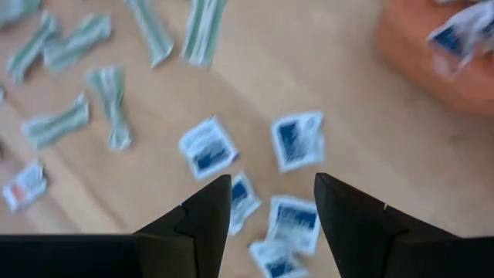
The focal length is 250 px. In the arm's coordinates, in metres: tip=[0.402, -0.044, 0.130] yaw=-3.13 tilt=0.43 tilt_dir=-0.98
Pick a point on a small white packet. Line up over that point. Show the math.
Small white packet: at (206, 147)
Where the gripper would land: (293, 160)
Gap right in the picture ≈ -0.084 m
Gap up in the picture ≈ 0.012 m
Picture right, in the arm's axes = (cos(yaw), sin(yaw)) = (cos(-3.13), sin(-3.13)) = (-1.000, -0.012)
Picture up, in the arm's axes = (-sin(yaw), cos(yaw)) = (0.012, -1.000)
Move = gap right × picture right + gap up × picture up = -0.084 × (-1.000, -0.012) + 0.012 × (0.012, -1.000) = (0.084, -0.011) m
Goal = tip + move = (0.402, -0.044) + (0.084, -0.011) = (0.486, -0.055) m
Length of the move = √(0.084² + (-0.011)²) = 0.085 m
Lined up to begin with (within 0.02 m)? 0.085 ≥ 0.02, so no
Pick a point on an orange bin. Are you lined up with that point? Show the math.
Orange bin: at (412, 18)
Where the gripper would land: (293, 160)
Gap right in the picture ≈ 0.098 m
Gap up in the picture ≈ 0.121 m
Picture right, in the arm's axes = (cos(yaw), sin(yaw)) = (cos(-3.13), sin(-3.13)) = (-1.000, -0.012)
Picture up, in the arm's axes = (-sin(yaw), cos(yaw)) = (0.012, -1.000)
Move = gap right × picture right + gap up × picture up = 0.098 × (-1.000, -0.012) + 0.121 × (0.012, -1.000) = (-0.097, -0.122) m
Goal = tip + move = (0.402, -0.044) + (-0.097, -0.122) = (0.305, -0.166) m
Length of the move = √((-0.097)² + (-0.122)²) = 0.156 m
Lined up (within 0.02 m)? 0.156 ≥ 0.02, so no
